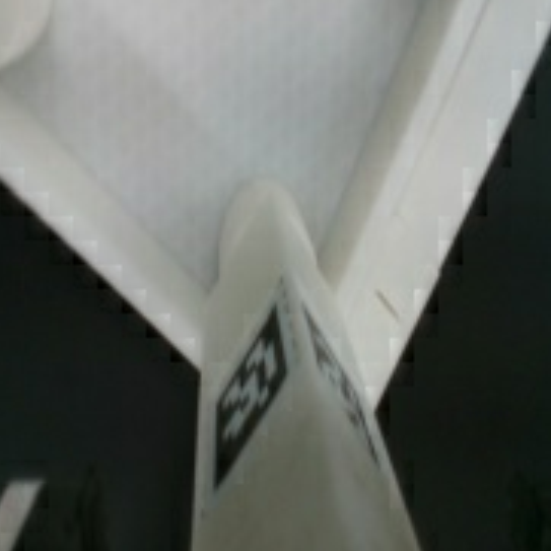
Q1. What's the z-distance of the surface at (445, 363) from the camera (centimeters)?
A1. Around 20.8 cm.

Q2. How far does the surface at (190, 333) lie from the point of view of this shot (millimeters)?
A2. Around 160 mm.

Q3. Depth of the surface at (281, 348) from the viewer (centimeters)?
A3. Around 10.2 cm.

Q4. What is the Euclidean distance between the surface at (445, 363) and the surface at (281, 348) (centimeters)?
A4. Around 12.9 cm.

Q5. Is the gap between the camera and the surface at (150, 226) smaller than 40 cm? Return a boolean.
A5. True

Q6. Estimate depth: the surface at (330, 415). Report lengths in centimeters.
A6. Around 8.4 cm.

